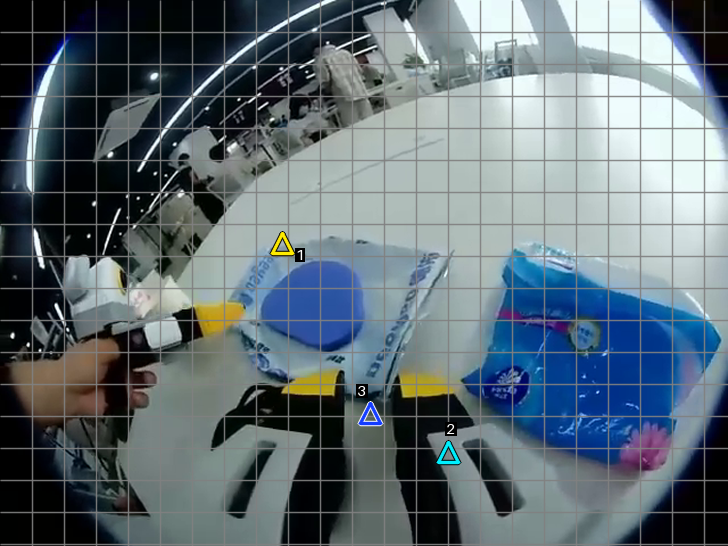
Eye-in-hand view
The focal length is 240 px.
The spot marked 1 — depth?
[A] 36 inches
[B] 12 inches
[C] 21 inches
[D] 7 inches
B
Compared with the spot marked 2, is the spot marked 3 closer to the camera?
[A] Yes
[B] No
B
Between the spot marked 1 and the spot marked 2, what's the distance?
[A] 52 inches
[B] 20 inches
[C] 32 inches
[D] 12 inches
D
